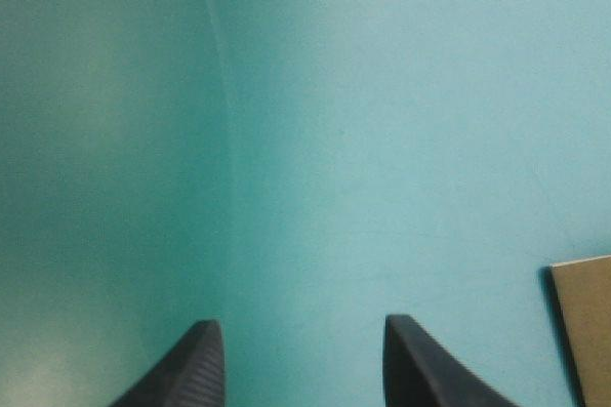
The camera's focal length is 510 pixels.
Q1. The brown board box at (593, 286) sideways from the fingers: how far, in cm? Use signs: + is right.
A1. 18.4

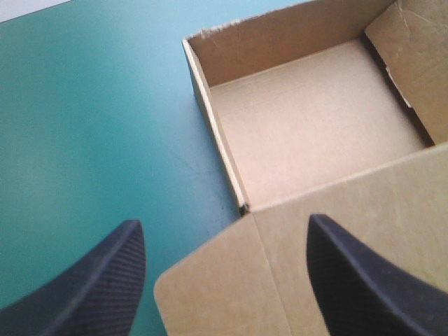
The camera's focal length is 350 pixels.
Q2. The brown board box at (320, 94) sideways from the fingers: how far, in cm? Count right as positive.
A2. 12.3

